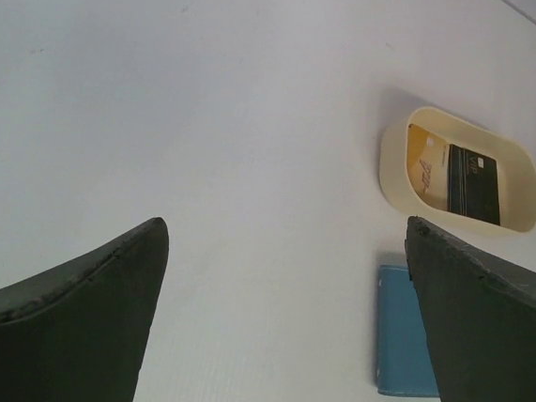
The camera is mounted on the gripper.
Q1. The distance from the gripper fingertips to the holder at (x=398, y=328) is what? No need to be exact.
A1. Measured from the fingertips, the holder at (x=398, y=328) is 246 mm away.

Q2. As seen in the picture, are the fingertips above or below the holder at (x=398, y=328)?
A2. The fingertips appear above the holder at (x=398, y=328) in the picture.

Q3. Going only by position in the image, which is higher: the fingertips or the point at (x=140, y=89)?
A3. The point at (x=140, y=89) is higher in the image.

